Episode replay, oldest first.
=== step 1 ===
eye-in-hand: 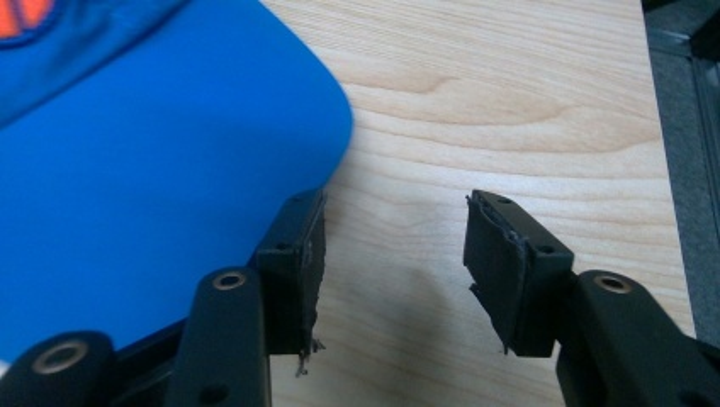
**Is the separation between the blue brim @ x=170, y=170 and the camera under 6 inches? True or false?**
True.

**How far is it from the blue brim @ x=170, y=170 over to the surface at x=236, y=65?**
1.6 inches.

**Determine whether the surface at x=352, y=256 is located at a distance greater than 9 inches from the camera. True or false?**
False.

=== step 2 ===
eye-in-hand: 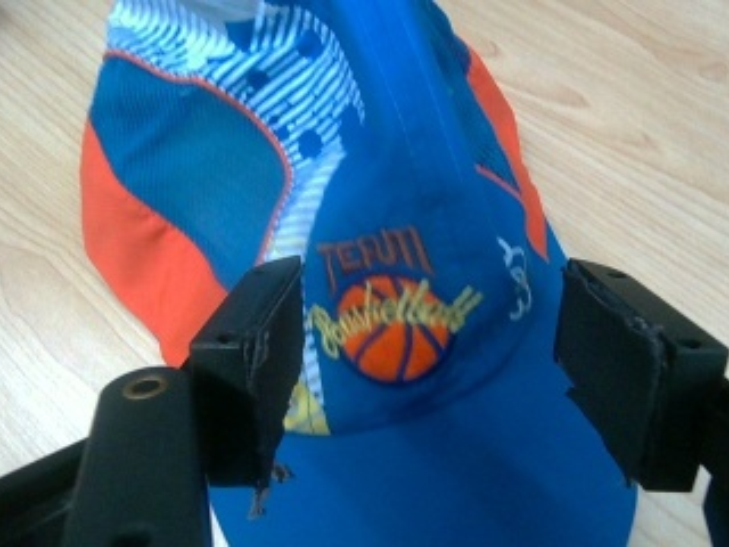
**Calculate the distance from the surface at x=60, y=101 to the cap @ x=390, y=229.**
8.2 inches.

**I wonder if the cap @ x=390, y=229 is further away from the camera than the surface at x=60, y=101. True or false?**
False.

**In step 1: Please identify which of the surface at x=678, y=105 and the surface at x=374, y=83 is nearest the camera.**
The surface at x=374, y=83.

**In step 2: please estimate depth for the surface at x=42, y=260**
8.3 inches.

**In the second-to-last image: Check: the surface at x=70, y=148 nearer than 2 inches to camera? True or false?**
False.

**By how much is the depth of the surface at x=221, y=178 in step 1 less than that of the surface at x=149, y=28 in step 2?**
3.1 inches.

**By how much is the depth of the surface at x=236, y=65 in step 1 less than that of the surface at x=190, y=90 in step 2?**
2.3 inches.

